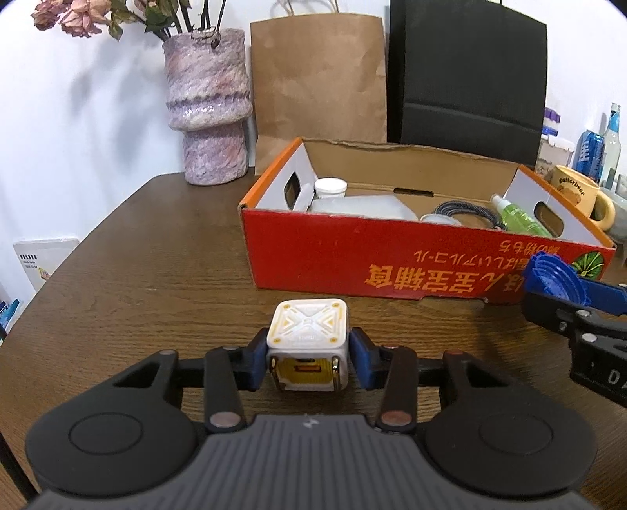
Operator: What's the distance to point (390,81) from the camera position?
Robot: 40.0 cm.
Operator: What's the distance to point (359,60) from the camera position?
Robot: 35.2 cm.
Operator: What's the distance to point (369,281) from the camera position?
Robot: 21.0 cm.
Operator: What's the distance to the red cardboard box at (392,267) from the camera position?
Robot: 20.0 cm.
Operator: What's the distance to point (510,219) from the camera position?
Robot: 28.7 cm.
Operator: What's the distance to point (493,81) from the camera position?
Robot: 30.9 cm.
